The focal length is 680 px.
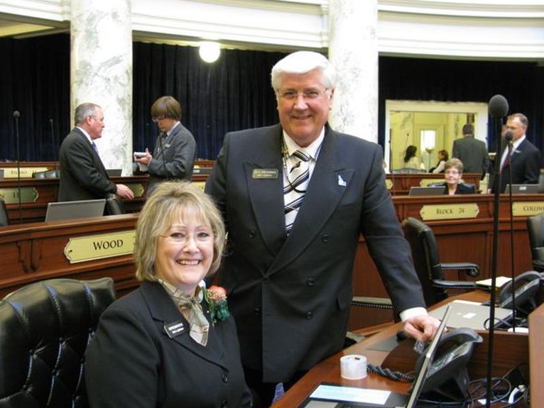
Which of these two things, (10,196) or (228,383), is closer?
(228,383)

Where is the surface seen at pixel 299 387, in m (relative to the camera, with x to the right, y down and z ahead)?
(0.07, 0.44, 1.64)

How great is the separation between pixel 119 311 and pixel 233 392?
344 mm

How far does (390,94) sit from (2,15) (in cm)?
766

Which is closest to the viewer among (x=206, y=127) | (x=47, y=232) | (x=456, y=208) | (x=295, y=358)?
(x=295, y=358)

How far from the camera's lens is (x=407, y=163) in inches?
497

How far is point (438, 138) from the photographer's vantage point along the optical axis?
1421 cm

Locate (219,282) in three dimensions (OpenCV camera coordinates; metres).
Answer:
(-0.16, 0.24, 2.04)

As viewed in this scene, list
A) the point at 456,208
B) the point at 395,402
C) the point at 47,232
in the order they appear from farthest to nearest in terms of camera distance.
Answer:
the point at 456,208 > the point at 47,232 > the point at 395,402

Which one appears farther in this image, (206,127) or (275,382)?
(206,127)

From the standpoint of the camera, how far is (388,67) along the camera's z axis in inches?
513

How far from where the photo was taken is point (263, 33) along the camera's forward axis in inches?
364

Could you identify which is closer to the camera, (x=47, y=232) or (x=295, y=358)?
(x=295, y=358)

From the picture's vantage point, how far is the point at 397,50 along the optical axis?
1009 cm

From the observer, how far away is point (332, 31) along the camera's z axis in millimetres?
8863

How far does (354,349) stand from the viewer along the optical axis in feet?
6.31

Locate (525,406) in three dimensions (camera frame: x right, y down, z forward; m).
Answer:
(0.54, 0.43, 1.45)

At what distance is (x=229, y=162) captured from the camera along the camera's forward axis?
1967mm

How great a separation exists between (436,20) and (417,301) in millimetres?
9300

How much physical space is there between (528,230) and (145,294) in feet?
10.6

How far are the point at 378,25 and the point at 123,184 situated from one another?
582cm

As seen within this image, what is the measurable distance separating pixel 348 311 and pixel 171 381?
68 cm

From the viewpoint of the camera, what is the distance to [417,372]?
1346 mm
